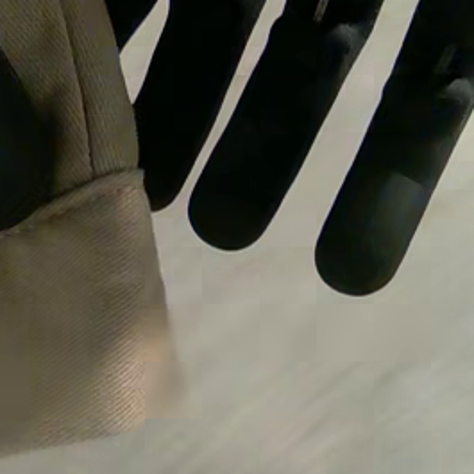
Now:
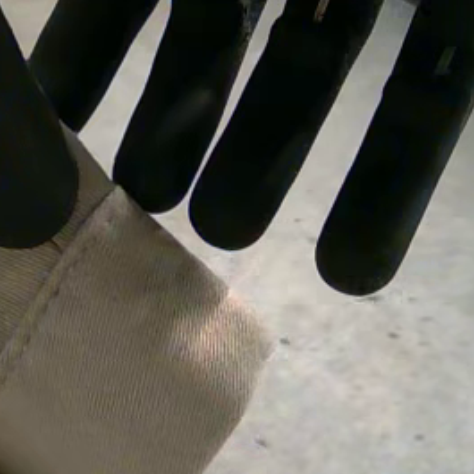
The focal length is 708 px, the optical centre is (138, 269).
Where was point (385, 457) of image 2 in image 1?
out of view
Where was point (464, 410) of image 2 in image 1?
out of view
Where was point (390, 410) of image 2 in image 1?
out of view
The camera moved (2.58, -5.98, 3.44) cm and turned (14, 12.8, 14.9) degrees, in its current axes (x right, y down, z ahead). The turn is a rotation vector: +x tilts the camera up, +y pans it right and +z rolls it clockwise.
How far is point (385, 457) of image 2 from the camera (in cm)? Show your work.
Match in image 1: out of view, so can't triangulate
Estimated depth ≈ 60.8 cm
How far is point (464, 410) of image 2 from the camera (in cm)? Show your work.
Match in image 1: out of view, so can't triangulate
Estimated depth ≈ 66.4 cm
